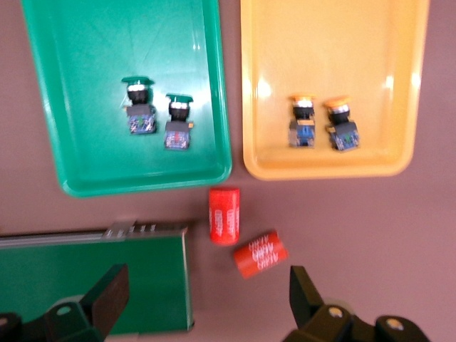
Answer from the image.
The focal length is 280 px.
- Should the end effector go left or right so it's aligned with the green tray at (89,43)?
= left
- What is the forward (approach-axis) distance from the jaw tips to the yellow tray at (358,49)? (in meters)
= 0.277
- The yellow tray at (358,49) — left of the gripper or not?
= no
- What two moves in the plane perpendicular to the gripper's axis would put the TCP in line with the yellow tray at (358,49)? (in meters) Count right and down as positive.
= [0.209, -0.216]
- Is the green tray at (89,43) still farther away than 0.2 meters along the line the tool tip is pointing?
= yes
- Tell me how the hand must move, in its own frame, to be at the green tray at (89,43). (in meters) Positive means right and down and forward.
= [-0.186, -0.215, 0.252]
